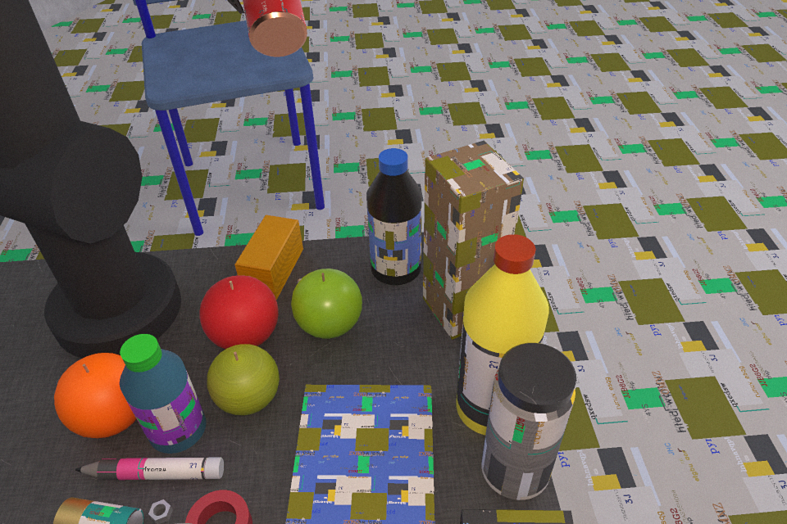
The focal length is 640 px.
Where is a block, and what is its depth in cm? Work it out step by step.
Position in the image: (271, 252)
Endpoints: (251, 237), (294, 264)
Size in pixels = √((294 - 251)² + (264 - 237)²) = 51 px
True size ≈ 5.9 cm
Distance = focal length · true size / size in pixels = 640 · 5.9 / 51 = 74.0 cm
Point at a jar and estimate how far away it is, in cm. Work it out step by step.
Position in the image: (527, 419)
Endpoints: (488, 415), (564, 427)
Size in pixels = √((564 - 488)² + (427 - 415)²) = 77 px
True size ≈ 5.7 cm
Distance = focal length · true size / size in pixels = 640 · 5.7 / 77 = 47.4 cm
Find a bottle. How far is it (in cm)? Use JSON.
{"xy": [394, 220], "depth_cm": 67.2}
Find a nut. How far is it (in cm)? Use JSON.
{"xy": [158, 507], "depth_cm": 55.0}
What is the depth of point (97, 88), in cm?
260.4
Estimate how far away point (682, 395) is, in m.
1.496
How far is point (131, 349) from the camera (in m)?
0.525
